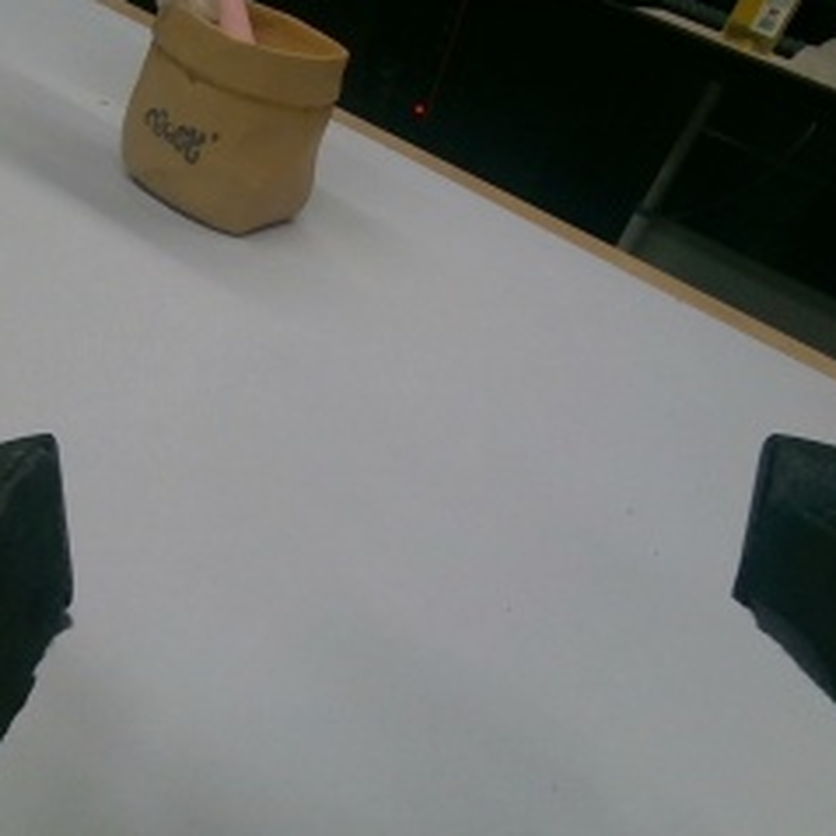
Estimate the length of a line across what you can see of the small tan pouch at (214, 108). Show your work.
True span: about 7.6 cm
Opposite edges: (139, 85), (319, 142)
Apparent span = sqrt((319 - 139)^2 + (142 - 85)^2) = 189 px
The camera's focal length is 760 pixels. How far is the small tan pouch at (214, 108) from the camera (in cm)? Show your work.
Distance from the camera = focal length * true span / apparent span = 760 * 7.6 / 189 = 30.6 cm
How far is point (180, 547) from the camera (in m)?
0.182
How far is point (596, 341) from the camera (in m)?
0.346
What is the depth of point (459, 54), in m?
1.845
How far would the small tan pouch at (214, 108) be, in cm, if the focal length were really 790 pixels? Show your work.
Distance from the camera = focal length * true span / apparent span = 790 * 7.6 / 189 = 31.8 cm
